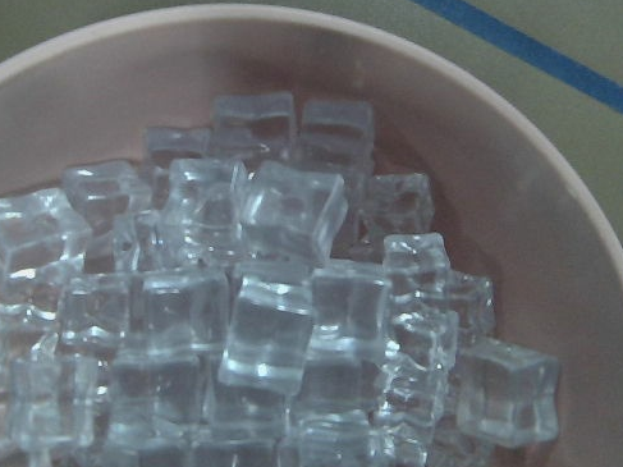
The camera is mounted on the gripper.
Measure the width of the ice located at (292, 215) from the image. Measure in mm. I'd say 29 mm.
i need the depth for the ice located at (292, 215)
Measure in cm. 16.5 cm, roughly.
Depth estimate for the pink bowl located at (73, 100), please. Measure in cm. Roughly 15.0 cm.
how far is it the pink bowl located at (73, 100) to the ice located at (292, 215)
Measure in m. Around 0.065 m.
